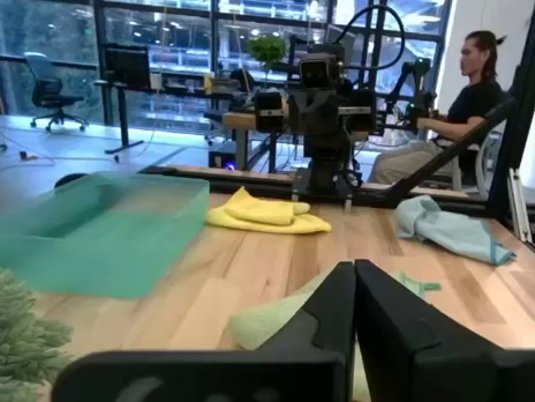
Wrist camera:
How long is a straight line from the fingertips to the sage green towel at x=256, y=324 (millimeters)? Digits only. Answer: 277
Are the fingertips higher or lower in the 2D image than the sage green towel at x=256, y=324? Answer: higher
